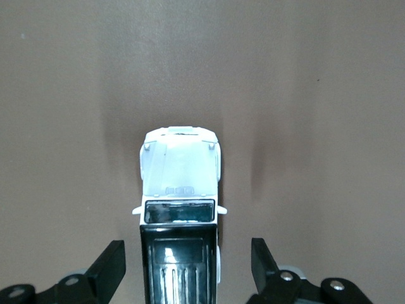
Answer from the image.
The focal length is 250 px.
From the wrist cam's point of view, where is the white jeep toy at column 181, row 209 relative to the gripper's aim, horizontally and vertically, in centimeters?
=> 0.3 centimeters to the left, 3.2 centimeters up
